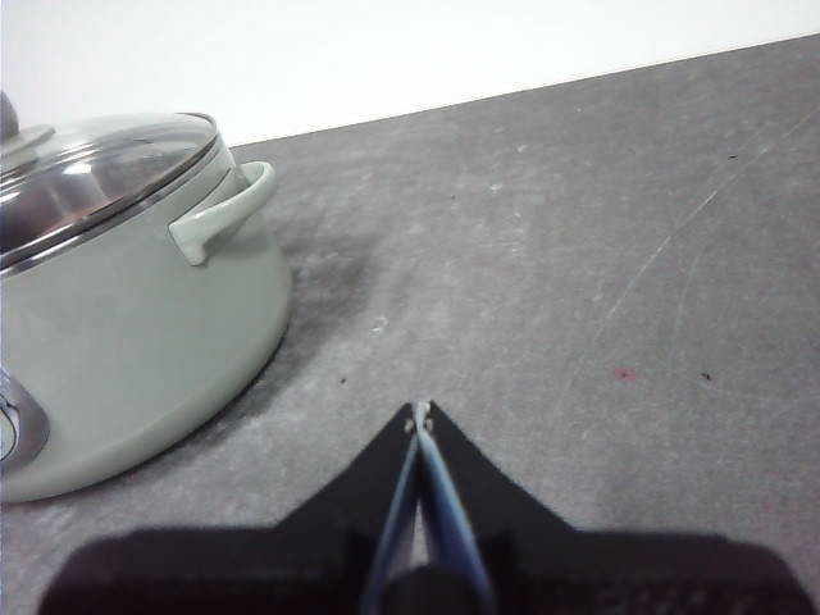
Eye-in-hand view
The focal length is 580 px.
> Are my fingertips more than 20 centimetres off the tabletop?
no
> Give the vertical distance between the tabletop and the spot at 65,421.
6.1 centimetres
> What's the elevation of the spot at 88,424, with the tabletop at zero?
5.4 centimetres
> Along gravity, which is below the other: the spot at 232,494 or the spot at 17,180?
the spot at 232,494
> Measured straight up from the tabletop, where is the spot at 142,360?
7.0 centimetres
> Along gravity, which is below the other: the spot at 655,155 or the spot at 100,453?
the spot at 655,155
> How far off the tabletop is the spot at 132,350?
7.7 centimetres
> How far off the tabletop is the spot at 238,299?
6.5 centimetres
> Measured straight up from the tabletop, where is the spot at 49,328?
10.5 centimetres
